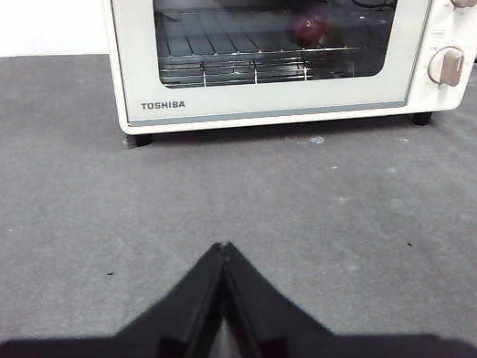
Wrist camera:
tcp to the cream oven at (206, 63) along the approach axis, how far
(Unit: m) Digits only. 0.290
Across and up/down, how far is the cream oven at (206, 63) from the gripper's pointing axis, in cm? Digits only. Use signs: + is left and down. [1.6, -3.2]
